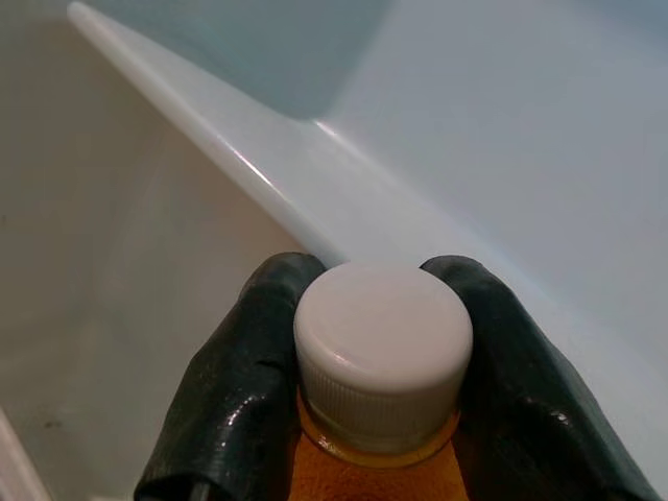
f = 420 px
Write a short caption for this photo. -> Black gripper fingers holding a capped bottle
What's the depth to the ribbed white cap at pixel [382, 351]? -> 6.2 cm.
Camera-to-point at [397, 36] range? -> 14.7 cm.
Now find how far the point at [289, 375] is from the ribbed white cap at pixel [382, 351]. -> 1.4 cm.
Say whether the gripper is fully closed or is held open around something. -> Held partly open, around a bottle
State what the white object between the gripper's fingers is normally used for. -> Closing a bottle
